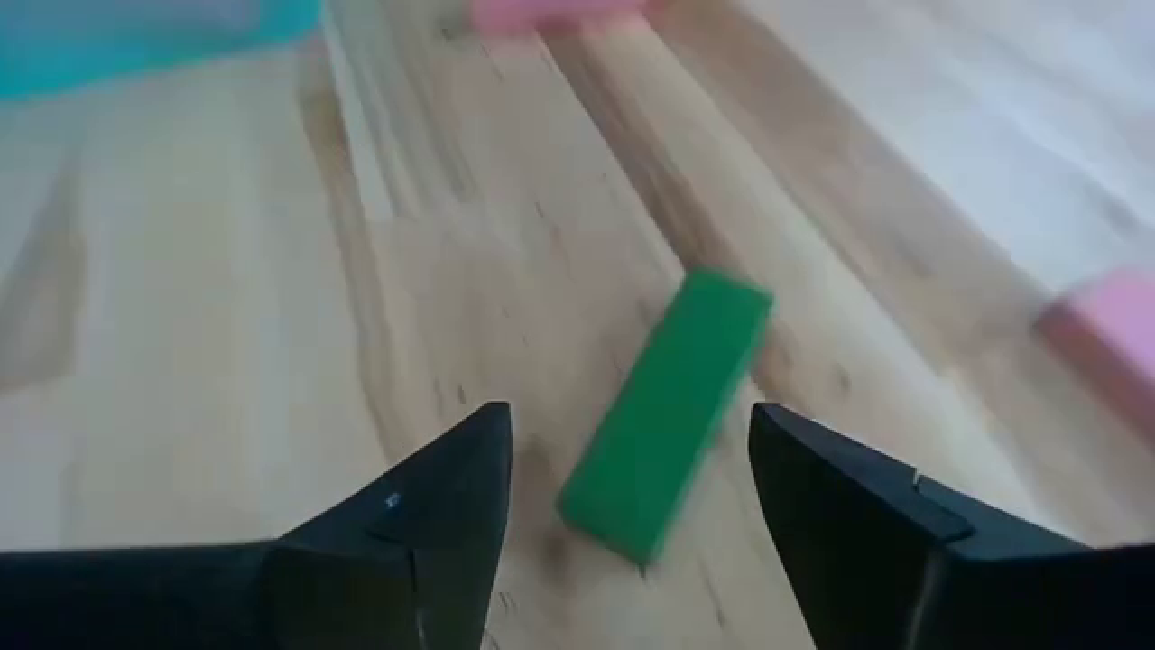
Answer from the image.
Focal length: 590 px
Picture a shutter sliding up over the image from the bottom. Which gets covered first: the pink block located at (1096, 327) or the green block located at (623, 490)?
the green block

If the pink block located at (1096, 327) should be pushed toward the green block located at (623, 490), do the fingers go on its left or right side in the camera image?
right

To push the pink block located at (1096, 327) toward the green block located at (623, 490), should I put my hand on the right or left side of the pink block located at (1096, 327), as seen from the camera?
right

